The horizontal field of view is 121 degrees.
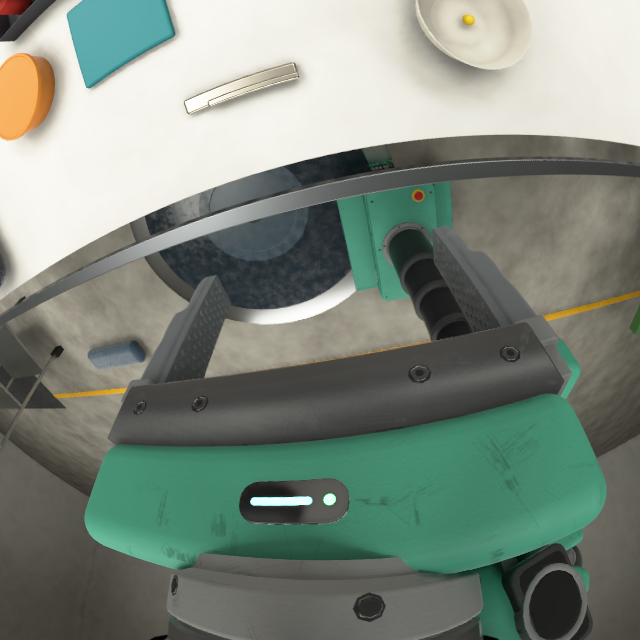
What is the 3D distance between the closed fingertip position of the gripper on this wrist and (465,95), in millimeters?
441

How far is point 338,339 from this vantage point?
173.3 centimetres

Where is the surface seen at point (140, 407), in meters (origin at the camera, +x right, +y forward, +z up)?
(-0.048, 0.070, -0.024)

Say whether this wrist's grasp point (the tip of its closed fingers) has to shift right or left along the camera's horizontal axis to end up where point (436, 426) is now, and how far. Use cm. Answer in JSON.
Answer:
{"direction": "right", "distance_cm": 1.9}

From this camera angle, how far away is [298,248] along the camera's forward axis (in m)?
1.370

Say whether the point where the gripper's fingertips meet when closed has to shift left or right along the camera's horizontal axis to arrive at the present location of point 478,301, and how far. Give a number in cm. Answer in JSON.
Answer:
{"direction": "right", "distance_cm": 5.2}

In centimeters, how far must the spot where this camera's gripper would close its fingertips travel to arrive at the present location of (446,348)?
9.8

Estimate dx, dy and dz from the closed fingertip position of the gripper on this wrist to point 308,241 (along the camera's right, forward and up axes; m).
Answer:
(-0.054, 1.198, 0.329)

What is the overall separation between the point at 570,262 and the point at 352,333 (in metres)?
1.427

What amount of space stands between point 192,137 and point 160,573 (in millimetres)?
7923

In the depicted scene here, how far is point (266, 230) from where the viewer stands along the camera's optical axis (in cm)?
131.0

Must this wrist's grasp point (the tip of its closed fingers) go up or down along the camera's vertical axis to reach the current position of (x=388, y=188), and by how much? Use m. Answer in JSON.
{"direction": "up", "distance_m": 0.177}

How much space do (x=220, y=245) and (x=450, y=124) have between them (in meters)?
1.181

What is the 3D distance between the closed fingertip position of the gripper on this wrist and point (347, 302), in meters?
1.426

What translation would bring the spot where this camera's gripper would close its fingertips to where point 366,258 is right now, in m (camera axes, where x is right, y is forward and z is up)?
(0.195, 1.110, 0.234)

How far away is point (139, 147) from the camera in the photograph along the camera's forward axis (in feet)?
1.285

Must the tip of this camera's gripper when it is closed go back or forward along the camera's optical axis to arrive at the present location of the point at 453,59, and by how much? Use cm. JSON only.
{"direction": "forward", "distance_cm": 15.9}

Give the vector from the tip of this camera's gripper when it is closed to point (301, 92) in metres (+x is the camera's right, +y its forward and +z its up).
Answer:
(-0.029, 0.208, 0.307)

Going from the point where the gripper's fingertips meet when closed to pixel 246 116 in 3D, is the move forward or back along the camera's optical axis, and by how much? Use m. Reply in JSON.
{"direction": "forward", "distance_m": 0.229}

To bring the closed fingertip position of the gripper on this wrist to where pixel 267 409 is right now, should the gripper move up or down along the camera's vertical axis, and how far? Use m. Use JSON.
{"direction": "down", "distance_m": 0.046}
